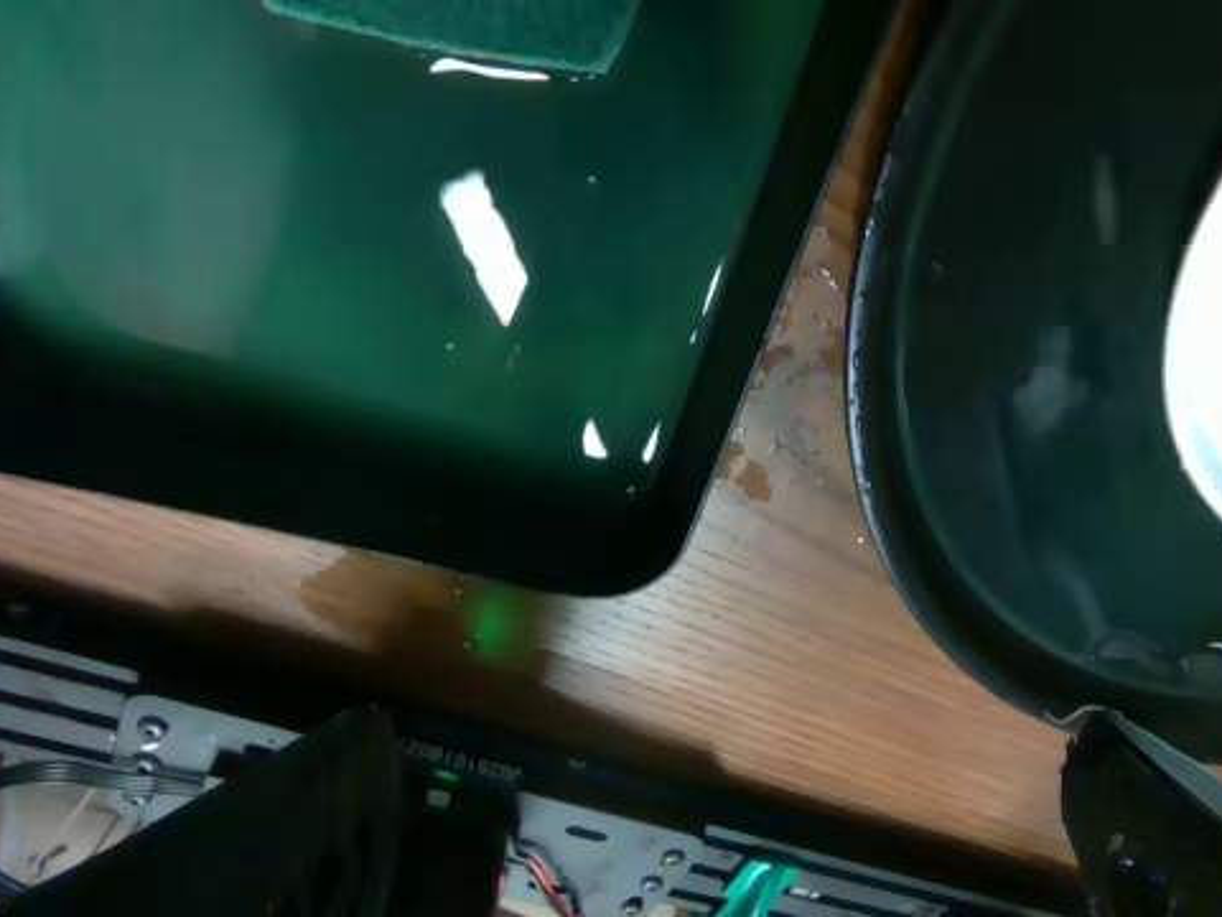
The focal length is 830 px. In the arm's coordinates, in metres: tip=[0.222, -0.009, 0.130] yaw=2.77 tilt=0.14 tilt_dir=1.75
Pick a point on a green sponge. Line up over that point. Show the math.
Green sponge: pixel (556, 49)
Spot straight below the gripper: (692, 297)
Offset right in the image ≈ -0.025 m
Offset up in the image ≈ 0.060 m
Image right, in the arm's axes = (cos(yaw), sin(yaw)) = (cos(2.77), sin(2.77)) = (-0.932, 0.363)
Image up, in the arm's axes = (-sin(yaw), cos(yaw)) = (-0.363, -0.932)
Move = offset right · image right + offset up · image up = -0.025 · (-0.932, 0.363) + 0.060 · (-0.363, -0.932) = (0.002, -0.065) m
Target = tip + move = (0.222, -0.009) + (0.002, -0.065) = (0.224, -0.074) m
Distance to move = √(0.002² + (-0.065)²) = 0.065 m
Lined up before the move (within 0.02 m)? 0.065 ≥ 0.02, so no
